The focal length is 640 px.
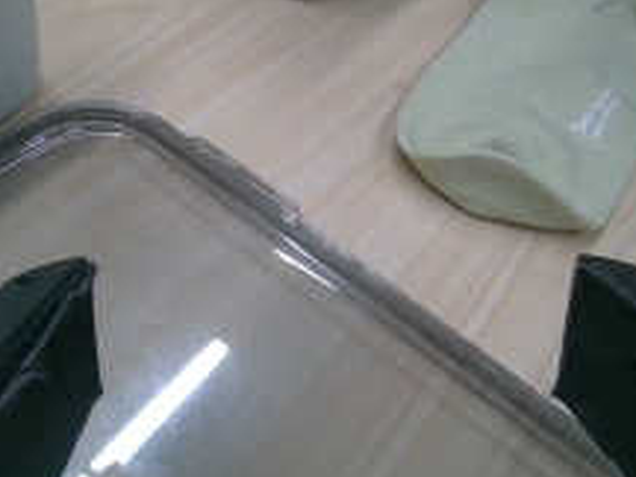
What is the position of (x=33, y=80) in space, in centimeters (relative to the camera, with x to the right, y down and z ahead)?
(-8.2, -4.6, 17.9)

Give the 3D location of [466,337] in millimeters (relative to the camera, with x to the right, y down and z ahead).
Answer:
(39, 26, 172)

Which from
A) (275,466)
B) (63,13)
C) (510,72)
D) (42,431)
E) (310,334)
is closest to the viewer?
(42,431)

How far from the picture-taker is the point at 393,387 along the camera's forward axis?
157 millimetres

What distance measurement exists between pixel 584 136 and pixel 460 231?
0.231 feet

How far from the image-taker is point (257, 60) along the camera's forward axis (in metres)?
0.22

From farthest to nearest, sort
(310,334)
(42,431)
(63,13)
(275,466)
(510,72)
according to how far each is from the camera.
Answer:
(510,72)
(63,13)
(310,334)
(275,466)
(42,431)

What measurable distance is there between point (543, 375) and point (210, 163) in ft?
0.35

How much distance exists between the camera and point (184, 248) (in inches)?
6.59

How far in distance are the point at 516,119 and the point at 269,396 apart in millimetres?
136

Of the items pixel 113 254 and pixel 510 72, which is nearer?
pixel 113 254

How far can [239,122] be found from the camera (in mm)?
201

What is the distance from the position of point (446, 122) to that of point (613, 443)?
5.73 inches

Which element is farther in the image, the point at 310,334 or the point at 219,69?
the point at 219,69

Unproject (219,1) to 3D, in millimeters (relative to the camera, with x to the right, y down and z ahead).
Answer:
(-37, -88, 235)

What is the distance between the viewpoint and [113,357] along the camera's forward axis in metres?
0.14

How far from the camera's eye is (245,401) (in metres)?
0.15

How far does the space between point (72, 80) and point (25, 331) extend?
5.65 inches

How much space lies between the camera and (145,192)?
17.5cm

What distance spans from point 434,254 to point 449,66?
87 millimetres

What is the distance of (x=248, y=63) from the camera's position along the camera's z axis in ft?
0.71

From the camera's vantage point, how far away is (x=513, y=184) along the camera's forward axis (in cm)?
19.4

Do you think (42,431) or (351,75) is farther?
(351,75)
